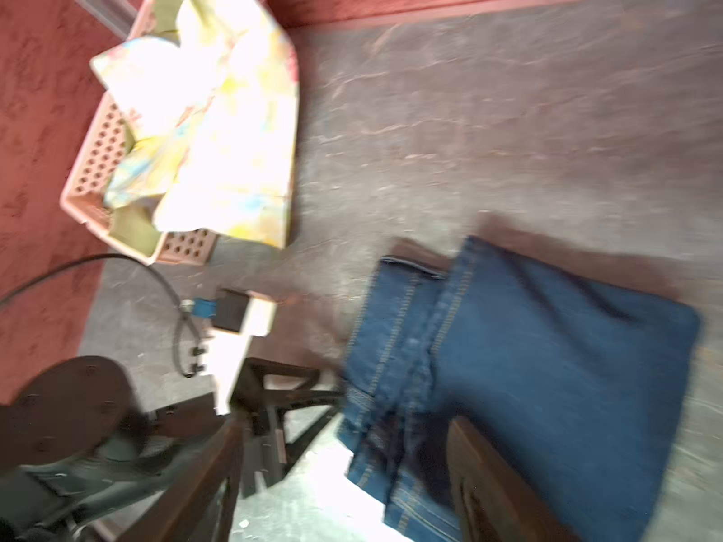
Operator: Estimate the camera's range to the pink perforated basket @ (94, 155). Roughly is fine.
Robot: 45 cm.
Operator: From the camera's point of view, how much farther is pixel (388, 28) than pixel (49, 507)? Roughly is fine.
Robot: 22 cm.
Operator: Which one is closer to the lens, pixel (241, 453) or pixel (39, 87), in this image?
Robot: Pixel (241, 453).
